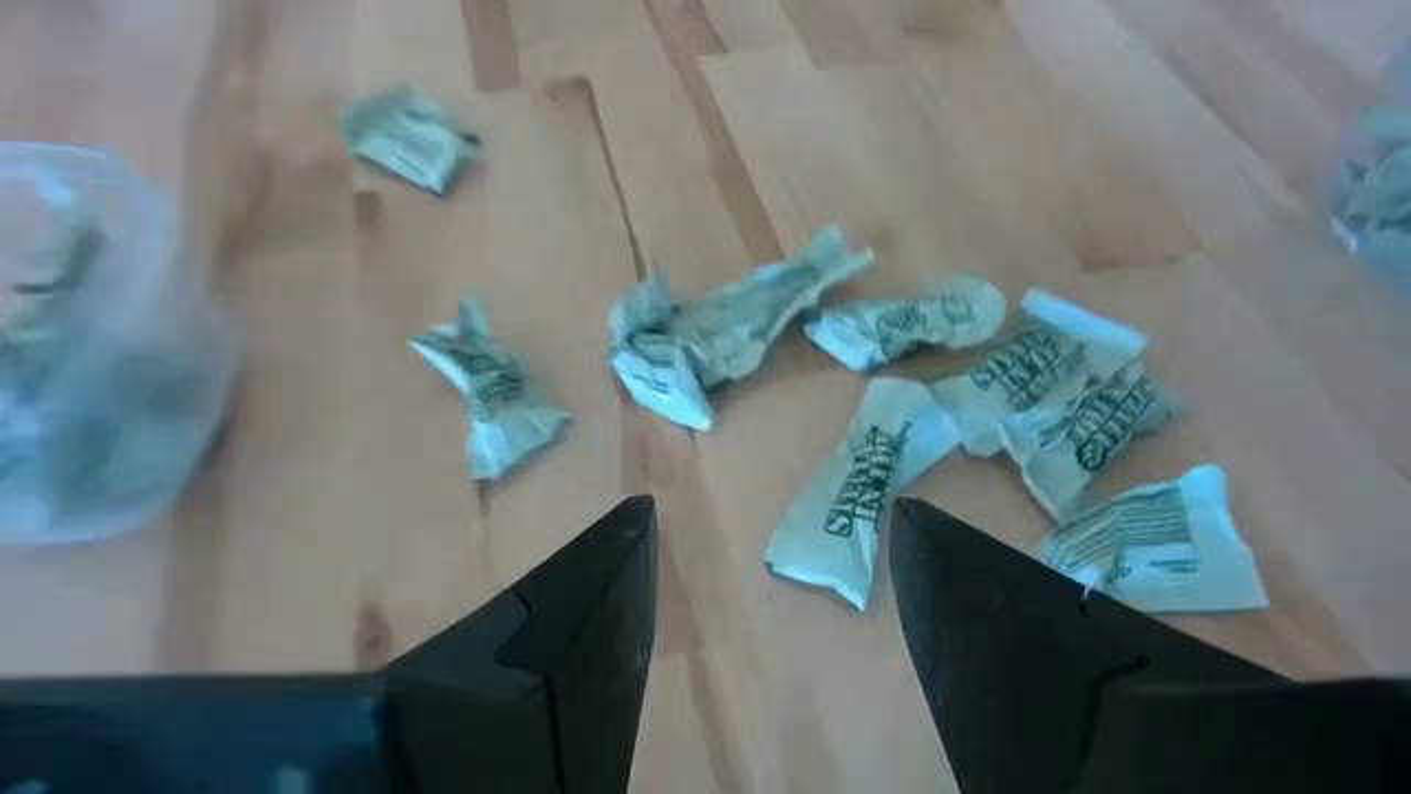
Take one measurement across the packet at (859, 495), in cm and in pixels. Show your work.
Physical span ≈ 5.8 cm
Endpoints: (811, 583), (922, 385)
Span in the image = √((922 - 811)² + (583 - 385)²) = 227 px
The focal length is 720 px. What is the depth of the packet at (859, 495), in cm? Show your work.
Depth = focal length × physical span / span in the image = 720 × 5.8 / 227 = 18.4 cm
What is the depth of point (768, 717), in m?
0.152
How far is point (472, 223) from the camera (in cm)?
23.0
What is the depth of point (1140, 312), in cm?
21.3
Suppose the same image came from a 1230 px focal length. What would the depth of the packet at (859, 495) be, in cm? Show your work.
Depth = focal length × physical span / span in the image = 1230 × 5.8 / 227 = 31.4 cm
